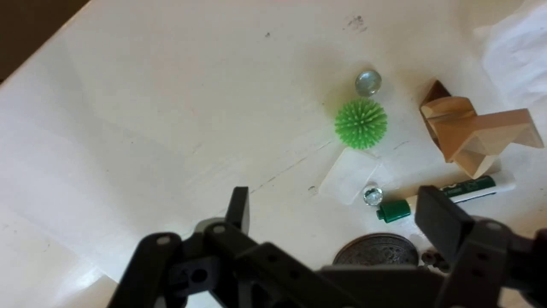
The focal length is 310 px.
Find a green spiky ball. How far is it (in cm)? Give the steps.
Position in the image: (361, 118)
Edge pixels: (340, 137), (383, 109)
Size in the image = √((383 - 340)² + (137 - 109)²) = 51 px
Physical size ≈ 3.6 cm
Depth = focal length × physical size / size in the image = 310 × 3.6 / 51 = 21.9 cm
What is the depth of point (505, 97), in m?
0.250
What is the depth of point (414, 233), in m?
0.320
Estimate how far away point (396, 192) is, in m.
0.292
